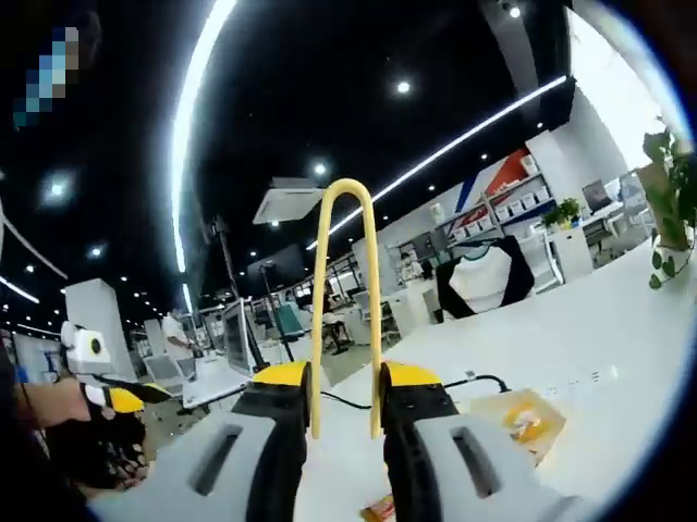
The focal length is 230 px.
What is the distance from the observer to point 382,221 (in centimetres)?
598.2

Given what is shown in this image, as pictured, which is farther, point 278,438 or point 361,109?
point 361,109

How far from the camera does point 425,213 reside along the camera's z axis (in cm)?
528.1

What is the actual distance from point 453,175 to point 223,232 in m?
5.013

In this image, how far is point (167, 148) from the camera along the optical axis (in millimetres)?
1675

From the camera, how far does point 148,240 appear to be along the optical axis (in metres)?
2.816

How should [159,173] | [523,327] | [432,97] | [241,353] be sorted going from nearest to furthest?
[523,327]
[241,353]
[159,173]
[432,97]

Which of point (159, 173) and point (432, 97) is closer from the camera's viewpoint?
point (159, 173)

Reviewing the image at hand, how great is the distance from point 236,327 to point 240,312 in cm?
8.0

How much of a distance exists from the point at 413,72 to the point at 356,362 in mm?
3855

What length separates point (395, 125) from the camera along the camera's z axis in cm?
271.1

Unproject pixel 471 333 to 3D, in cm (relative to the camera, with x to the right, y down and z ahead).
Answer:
(42.2, 25.0, 66.0)

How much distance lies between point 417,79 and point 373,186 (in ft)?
7.720

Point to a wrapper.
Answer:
(379,508)

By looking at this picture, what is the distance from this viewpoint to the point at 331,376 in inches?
110.57

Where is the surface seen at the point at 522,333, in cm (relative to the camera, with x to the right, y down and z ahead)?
(46.8, 19.7, 45.0)

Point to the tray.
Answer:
(523, 415)

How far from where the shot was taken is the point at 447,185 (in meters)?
4.876

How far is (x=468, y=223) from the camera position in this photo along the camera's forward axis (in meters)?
4.391
